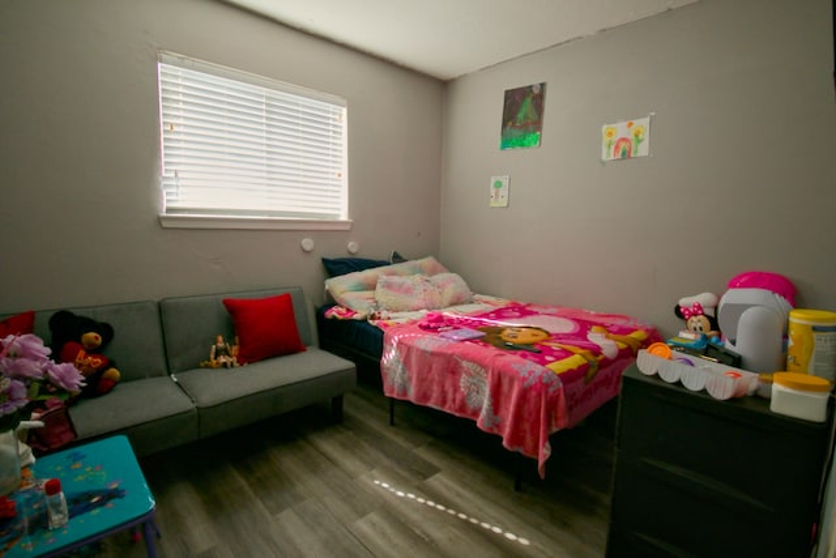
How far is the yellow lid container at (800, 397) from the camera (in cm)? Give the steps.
Edge pixels: (771, 390), (828, 400)
Physical size ≈ 13.6 cm
Apparent size = sqrt((828 - 771)^2 + (400 - 390)^2) = 58 px
Focal length ≈ 400 px
Distance = focal length * physical size / apparent size = 400 * 13.6 / 58 = 93.8 cm
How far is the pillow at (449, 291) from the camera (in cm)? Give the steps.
Edge pixels: (445, 272), (459, 304)
Physical size ≈ 28.8 cm
Apparent size = sqrt((459 - 445)^2 + (304 - 272)^2) = 35 px
Distance = focal length * physical size / apparent size = 400 * 28.8 / 35 = 329.1 cm
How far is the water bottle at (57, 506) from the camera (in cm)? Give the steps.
Edge pixels: (52, 478), (59, 528)
Physical size ≈ 13.6 cm
Apparent size = sqrt((59 - 52)^2 + (528 - 478)^2) = 50 px
Distance = focal length * physical size / apparent size = 400 * 13.6 / 50 = 108.8 cm
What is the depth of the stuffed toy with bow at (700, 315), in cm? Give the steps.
Edge pixels: (709, 292), (709, 337)
Physical size ≈ 27.0 cm
Apparent size = 337 - 292 = 45 px
Distance = focal length * physical size / apparent size = 400 * 27.0 / 45 = 240.0 cm
